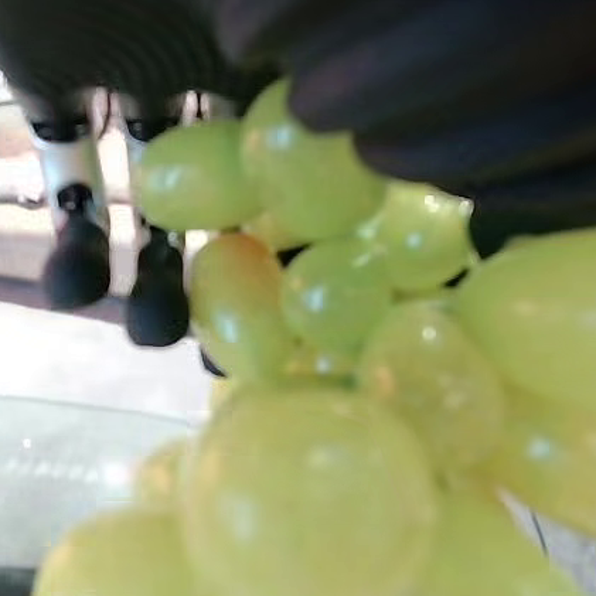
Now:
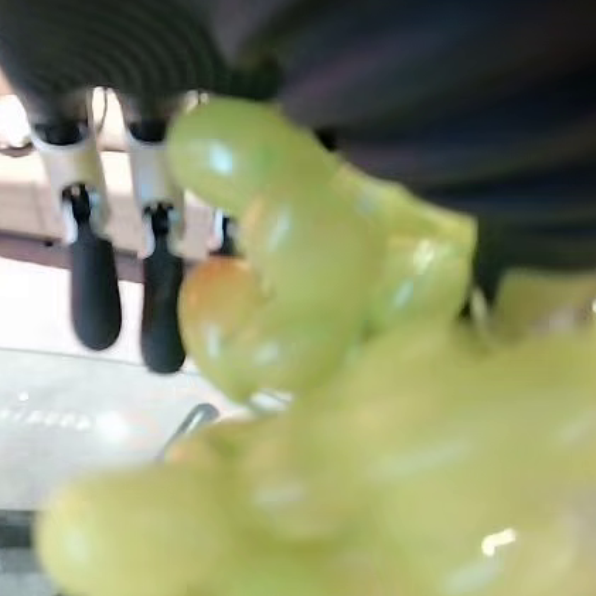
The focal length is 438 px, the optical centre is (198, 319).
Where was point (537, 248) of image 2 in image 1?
on the gripper
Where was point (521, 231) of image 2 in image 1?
on the gripper
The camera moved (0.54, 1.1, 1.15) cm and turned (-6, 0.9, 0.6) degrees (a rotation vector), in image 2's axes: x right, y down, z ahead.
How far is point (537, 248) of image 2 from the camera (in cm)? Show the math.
In image 1: it moves with the camera, so can't triangulate
Depth by eye ≈ 6.3 cm
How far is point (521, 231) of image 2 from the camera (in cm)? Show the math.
In image 1: it moves with the camera, so can't triangulate
Depth by eye ≈ 6.0 cm
